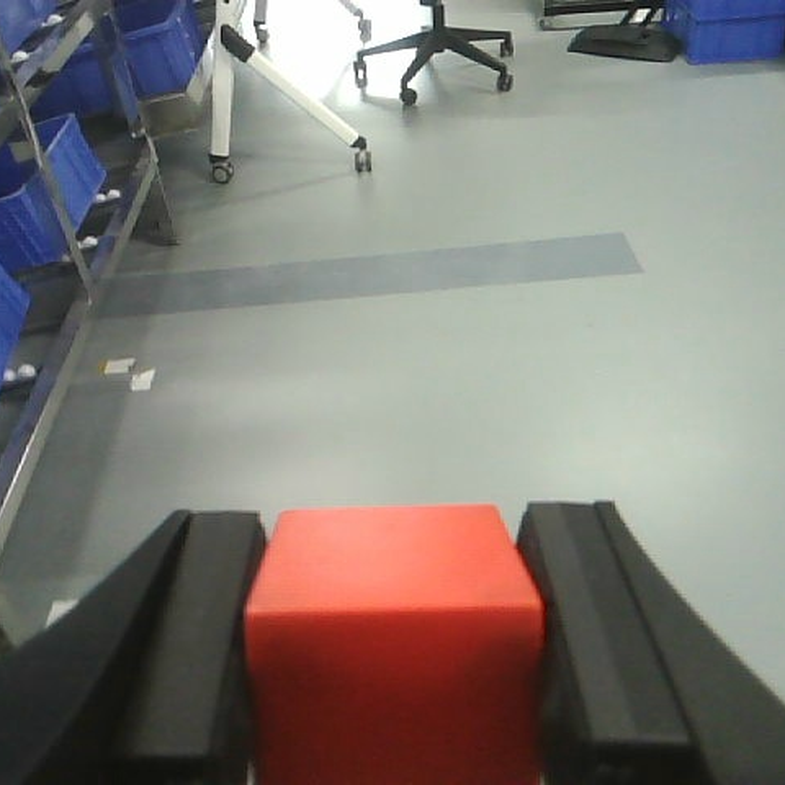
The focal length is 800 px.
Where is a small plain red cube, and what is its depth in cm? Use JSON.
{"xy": [393, 646], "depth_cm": 9.7}
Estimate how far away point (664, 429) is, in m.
1.533
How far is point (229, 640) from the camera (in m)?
0.091
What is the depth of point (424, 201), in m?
2.282
